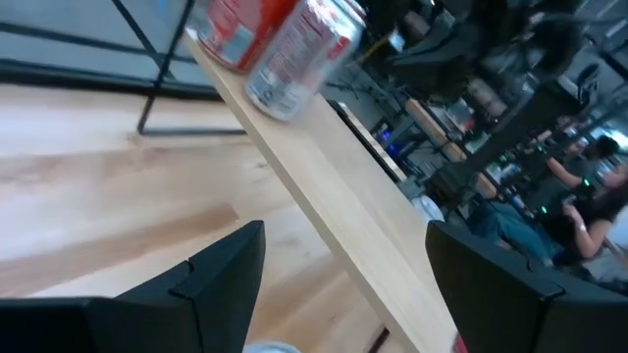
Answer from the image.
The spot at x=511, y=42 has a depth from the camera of 33.0 centimetres.
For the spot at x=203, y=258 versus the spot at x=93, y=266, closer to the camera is the spot at x=203, y=258.
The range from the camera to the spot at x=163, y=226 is 34.8 centimetres.
